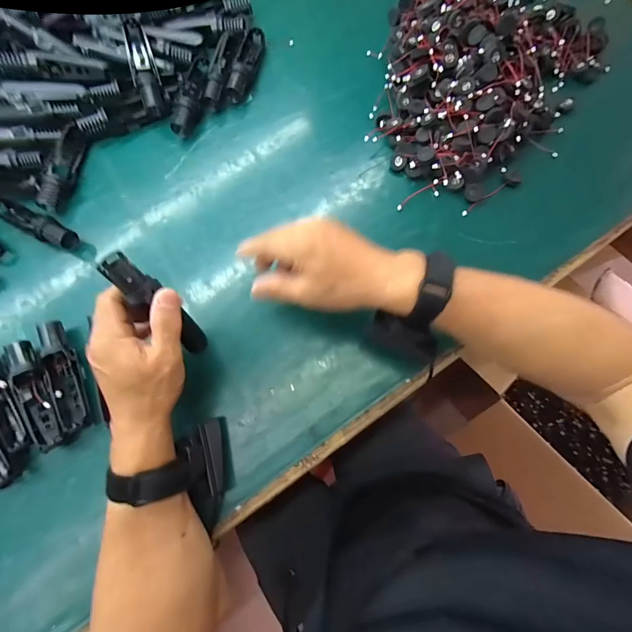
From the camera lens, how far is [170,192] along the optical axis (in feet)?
1.43

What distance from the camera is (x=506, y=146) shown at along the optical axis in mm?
422

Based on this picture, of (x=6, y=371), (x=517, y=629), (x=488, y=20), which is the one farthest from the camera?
(x=488, y=20)

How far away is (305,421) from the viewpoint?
0.35 metres

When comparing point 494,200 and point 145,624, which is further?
point 494,200

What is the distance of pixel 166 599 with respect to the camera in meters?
0.26

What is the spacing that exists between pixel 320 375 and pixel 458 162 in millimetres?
310

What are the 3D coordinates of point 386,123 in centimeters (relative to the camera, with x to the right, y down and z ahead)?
(9.1, -25.0, 43.2)

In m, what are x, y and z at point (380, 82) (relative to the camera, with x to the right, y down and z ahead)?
(0.089, -0.325, 0.463)

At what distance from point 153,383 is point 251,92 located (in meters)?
0.43

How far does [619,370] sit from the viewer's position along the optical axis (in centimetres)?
24.7

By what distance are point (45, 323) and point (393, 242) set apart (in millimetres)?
403

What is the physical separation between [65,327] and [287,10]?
1.768ft

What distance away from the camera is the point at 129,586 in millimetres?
254

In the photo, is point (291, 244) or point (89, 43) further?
point (89, 43)

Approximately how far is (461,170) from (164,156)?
1.272ft

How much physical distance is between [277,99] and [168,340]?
1.268 ft

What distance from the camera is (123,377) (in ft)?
0.88

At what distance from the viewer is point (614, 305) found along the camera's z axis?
91.9 centimetres

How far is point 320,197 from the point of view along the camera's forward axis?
1.412 feet

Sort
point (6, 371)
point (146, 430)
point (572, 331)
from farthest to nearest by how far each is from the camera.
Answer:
1. point (6, 371)
2. point (146, 430)
3. point (572, 331)

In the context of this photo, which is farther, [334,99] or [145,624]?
[334,99]

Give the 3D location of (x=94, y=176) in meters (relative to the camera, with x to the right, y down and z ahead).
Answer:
(-0.300, -0.188, 0.450)
